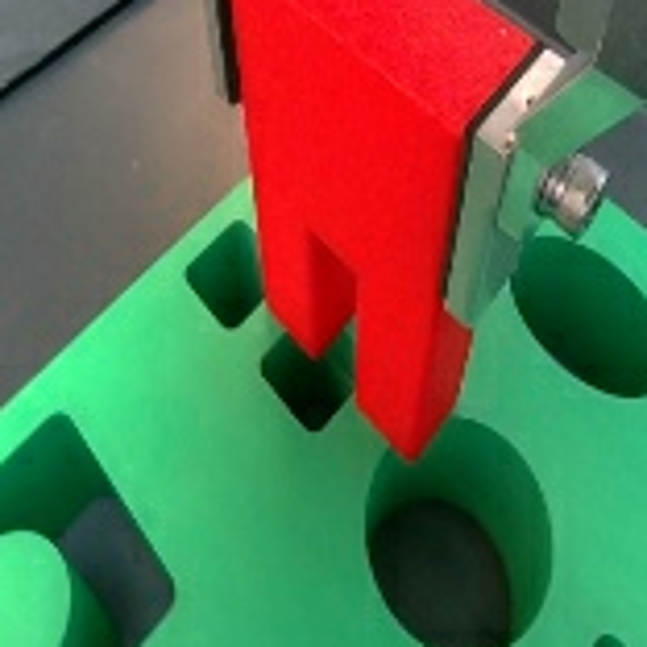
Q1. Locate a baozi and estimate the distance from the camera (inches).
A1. No baozi in view, so I can't say.

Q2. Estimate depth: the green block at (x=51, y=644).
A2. 6.8 in

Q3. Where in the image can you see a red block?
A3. (x=362, y=147)

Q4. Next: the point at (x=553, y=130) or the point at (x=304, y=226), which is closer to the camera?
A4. The point at (x=553, y=130)

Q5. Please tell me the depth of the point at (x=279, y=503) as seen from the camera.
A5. 7.4 in

